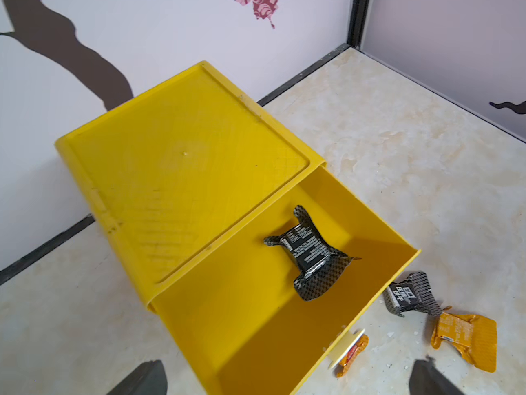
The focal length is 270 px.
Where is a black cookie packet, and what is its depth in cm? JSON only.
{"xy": [322, 262], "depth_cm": 26.2}
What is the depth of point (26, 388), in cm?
37.1
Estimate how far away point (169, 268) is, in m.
0.210
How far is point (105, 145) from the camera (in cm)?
27.2
